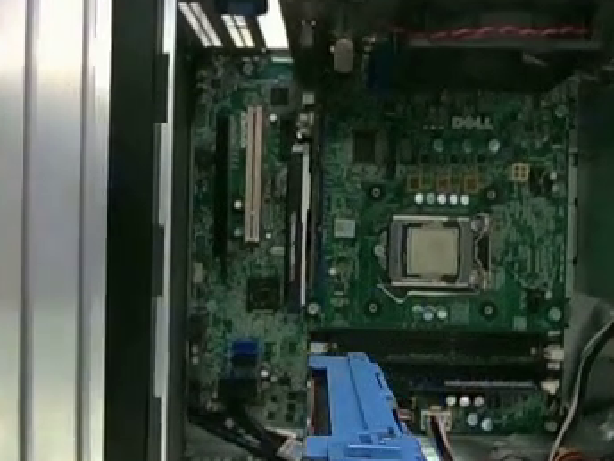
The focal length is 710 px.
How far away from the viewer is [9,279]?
19.28 inches

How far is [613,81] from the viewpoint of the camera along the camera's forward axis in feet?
1.333

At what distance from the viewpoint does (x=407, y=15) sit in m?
0.326

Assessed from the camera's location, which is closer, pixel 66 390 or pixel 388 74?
pixel 388 74

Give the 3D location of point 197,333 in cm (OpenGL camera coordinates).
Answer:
(-7.1, -6.7, -45.9)

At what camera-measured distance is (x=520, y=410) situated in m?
0.457

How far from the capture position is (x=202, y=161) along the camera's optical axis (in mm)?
465

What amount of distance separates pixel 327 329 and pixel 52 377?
19.5cm

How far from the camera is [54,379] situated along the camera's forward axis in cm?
48.7

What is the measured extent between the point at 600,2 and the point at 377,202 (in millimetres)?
193

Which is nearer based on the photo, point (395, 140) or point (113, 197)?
point (113, 197)

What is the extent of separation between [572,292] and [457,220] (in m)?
0.091

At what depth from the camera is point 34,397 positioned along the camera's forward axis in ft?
1.597

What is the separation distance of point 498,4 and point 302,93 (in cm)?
17.5

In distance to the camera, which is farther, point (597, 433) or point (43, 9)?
point (43, 9)

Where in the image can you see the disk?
(366,452)

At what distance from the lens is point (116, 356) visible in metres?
0.308

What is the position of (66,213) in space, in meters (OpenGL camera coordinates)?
(-0.165, 0.011, -0.489)
